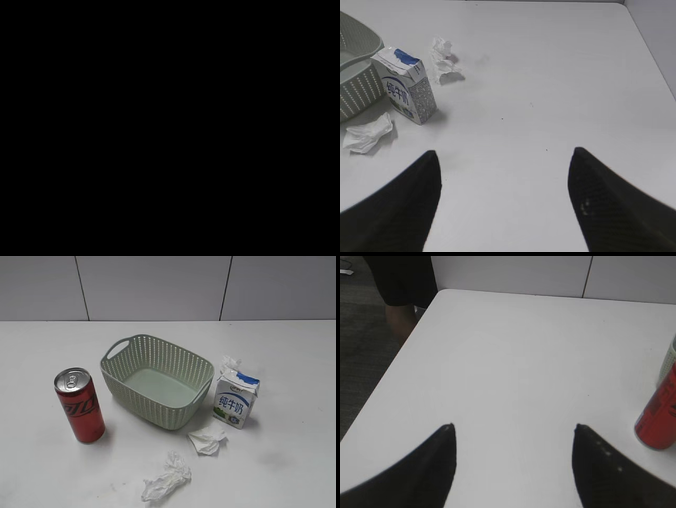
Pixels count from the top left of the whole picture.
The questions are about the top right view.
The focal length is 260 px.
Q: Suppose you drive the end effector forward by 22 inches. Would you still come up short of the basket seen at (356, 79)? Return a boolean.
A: False
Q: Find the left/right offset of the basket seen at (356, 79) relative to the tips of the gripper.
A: Left: 0.22 meters
